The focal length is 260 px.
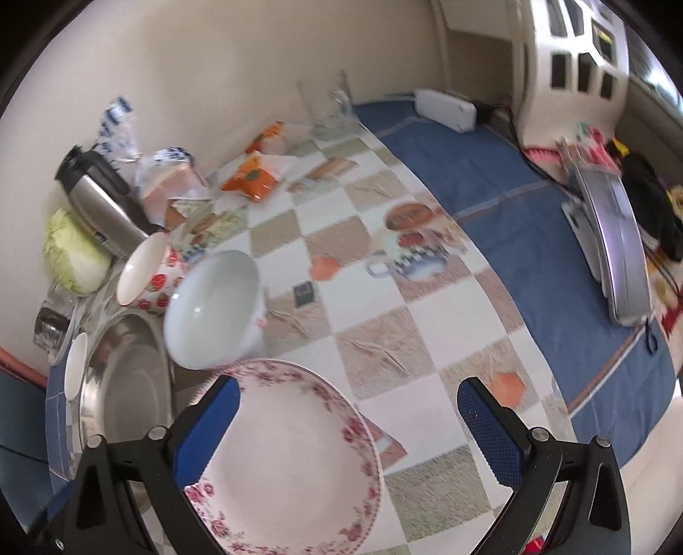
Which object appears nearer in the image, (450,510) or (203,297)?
(450,510)

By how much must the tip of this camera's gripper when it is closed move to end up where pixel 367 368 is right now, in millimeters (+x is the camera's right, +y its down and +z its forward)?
(15, 17, 73)

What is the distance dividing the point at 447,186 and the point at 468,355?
0.197 meters

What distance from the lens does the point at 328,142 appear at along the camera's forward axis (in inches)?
15.05

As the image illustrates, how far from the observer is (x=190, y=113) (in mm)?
344

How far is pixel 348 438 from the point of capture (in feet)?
0.556

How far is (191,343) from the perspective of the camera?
216 millimetres

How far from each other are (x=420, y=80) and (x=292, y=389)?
2.100ft

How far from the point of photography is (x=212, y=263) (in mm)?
237

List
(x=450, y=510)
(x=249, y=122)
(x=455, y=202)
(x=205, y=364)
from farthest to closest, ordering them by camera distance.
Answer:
(x=249, y=122)
(x=455, y=202)
(x=205, y=364)
(x=450, y=510)

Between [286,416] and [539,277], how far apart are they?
25.4 cm

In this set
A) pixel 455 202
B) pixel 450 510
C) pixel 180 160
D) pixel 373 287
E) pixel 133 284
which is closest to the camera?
pixel 450 510

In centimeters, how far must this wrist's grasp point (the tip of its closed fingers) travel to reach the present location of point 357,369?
7.6

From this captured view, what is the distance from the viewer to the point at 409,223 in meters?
0.258

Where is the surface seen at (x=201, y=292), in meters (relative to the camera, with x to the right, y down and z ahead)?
(-0.149, -0.009, 0.241)

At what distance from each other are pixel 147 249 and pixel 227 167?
9.82 inches

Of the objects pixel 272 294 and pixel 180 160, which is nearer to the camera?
pixel 272 294

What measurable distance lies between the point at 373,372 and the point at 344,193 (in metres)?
0.218

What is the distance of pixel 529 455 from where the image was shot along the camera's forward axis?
2.08 inches

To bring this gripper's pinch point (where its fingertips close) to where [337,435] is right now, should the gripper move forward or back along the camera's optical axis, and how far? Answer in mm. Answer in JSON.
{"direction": "forward", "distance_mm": 45}

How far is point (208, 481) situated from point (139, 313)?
18.6 centimetres

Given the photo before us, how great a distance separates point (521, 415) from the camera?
0.150 metres

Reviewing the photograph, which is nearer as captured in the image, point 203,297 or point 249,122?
point 203,297

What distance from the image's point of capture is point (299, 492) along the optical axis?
161 mm

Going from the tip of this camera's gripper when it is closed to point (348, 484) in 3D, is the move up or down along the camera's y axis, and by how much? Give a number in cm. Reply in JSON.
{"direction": "down", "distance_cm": 9.5}

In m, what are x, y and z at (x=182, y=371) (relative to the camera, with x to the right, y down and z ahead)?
(-0.182, 0.079, 0.244)

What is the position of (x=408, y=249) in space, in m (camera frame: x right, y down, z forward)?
(0.059, -0.049, 0.243)
